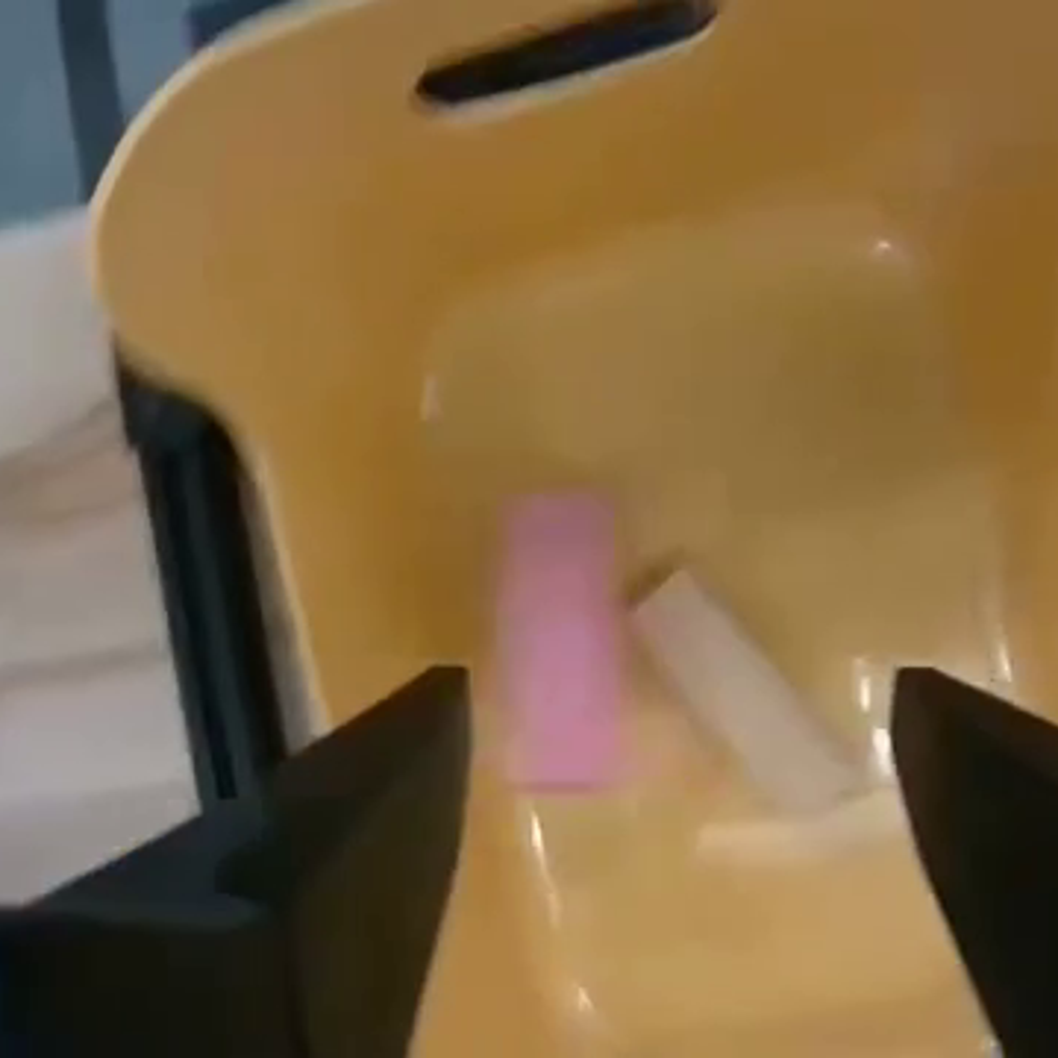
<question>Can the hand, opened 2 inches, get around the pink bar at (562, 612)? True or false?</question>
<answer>True</answer>
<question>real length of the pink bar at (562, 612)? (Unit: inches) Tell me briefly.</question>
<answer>Approximately 3.3 inches.</answer>
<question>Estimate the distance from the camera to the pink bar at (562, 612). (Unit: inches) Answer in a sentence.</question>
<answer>I'd estimate 10.4 inches.</answer>
